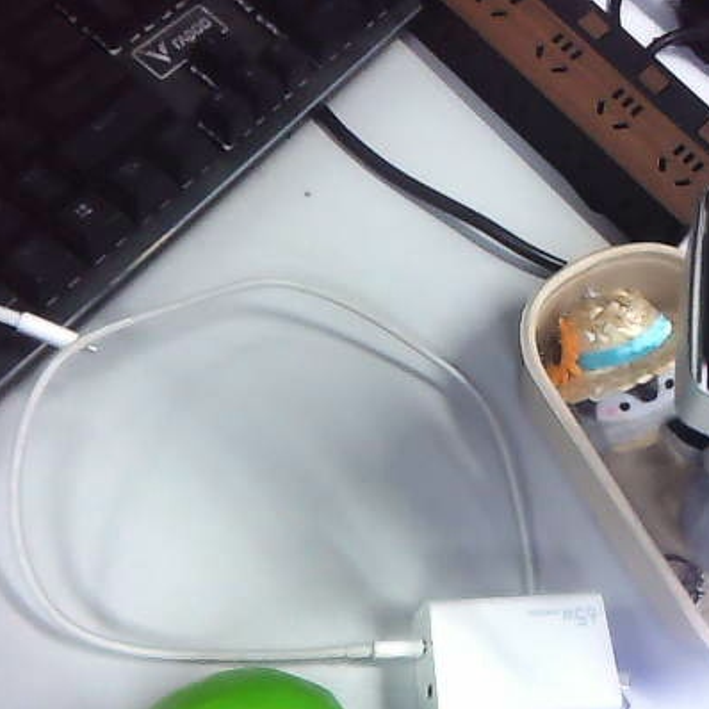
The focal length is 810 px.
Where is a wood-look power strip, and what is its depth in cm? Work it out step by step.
Pixel: (576, 86)
Edge pixels: (535, 146), (631, 39)
Apparent span = sqrt((631 - 535)**2 + (146 - 39)**2) = 144 px
Physical span ~ 7.6 cm
Depth = focal length * physical span / apparent span = 810 * 7.6 / 144 = 42.8 cm
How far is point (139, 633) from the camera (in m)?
0.278
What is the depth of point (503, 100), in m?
0.418
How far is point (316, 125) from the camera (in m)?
0.385
